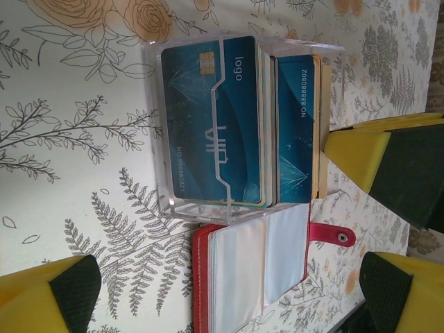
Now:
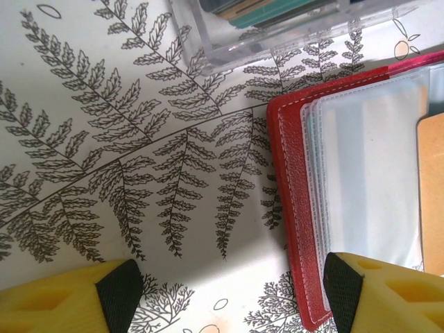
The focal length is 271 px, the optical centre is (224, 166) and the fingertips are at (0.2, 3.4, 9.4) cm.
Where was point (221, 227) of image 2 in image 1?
[160, 296]
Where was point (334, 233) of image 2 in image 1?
[218, 298]
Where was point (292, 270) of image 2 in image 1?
[194, 321]
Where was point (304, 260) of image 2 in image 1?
[201, 315]
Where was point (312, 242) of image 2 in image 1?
[206, 304]
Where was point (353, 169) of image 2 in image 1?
[230, 263]
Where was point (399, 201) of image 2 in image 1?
[251, 278]
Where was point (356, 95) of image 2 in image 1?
[234, 228]
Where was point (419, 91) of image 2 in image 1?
[262, 224]
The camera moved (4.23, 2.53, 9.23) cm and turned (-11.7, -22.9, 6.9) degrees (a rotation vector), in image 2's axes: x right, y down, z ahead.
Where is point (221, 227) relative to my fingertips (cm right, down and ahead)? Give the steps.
Match in image 1: (160, 296)
Lens distortion: small
Corrected for the turn = (160, 296) rotated by (11.7, 22.9, -6.9) degrees = (282, 232)
Parallax in x = 282 - 221 = 61 px
Pixels from centre = 282 - 224 = 58 px
Depth = (focal length * move right - pixels from centre * move ahead) / parallax = (271 * 4.23 - 58 * 9.23) / 61 = (1146.33 - 535.34) / 61 = 610.99 / 61 = 10.0 cm
Right of the camera = (x - centre x) * depth / focal length = (221 - 224) * 10.0 / 271 = -0.1 cm
Down from the camera = (y - centre y) * depth / focal length = (227 - 166) * 10.0 / 271 = 2.3 cm
Offset = (right, down, depth) - fingertips = (-0.1, 2.3, 10.0) - (0.2, 3.4, 9.4) = (-0.3, -1.1, 0.6) cm
Would the fingertips close on that exact spot? maybe
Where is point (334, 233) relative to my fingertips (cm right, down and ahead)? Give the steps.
Match in image 1: (218, 298)
Lens distortion: small
Corrected for the turn = (218, 298) rotated by (11.7, 22.9, -6.9) degrees = (341, 235)
Parallax in x = 341 - 334 = 7 px, too small to triangulate
Estimated depth ≈ 11.0 cm
Right of the camera = (x - centre x) * depth / focal length = (334 - 224) * 11.0 / 271 = 4.5 cm
Down from the camera = (y - centre y) * depth / focal length = (233 - 166) * 11.0 / 271 = 2.7 cm
Offset = (right, down, depth) - fingertips = (4.5, 2.7, 11.0) - (0.2, 3.4, 9.4) = (4.3, -0.7, 1.6) cm
Would the fingertips close on that exact spot? no
